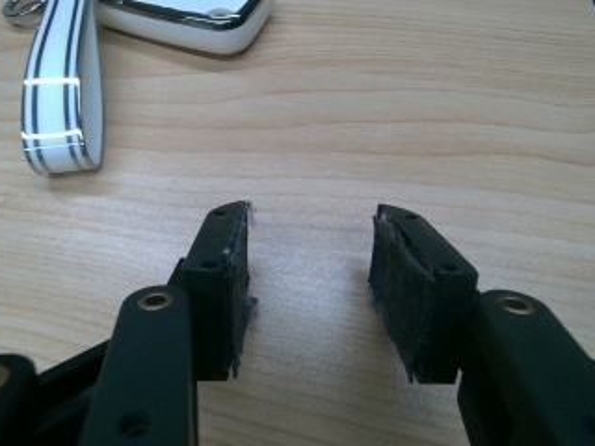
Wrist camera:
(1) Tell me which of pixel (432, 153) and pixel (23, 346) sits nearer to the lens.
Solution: pixel (23, 346)
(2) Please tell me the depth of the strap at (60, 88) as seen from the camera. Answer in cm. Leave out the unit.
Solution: 11.5
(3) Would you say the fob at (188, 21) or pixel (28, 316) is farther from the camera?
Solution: fob at (188, 21)
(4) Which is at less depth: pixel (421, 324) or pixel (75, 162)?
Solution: pixel (421, 324)
